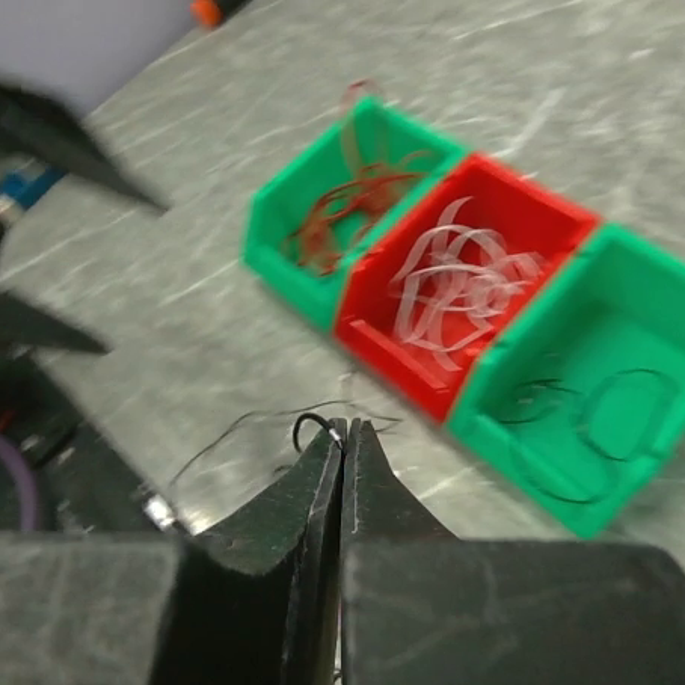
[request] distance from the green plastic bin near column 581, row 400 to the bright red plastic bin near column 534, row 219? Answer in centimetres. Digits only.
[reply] 14.3
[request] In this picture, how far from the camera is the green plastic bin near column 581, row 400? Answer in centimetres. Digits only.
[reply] 44.0
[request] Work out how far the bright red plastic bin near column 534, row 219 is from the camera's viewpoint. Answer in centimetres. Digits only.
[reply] 45.8
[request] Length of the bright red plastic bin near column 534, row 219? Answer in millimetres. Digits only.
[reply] 184
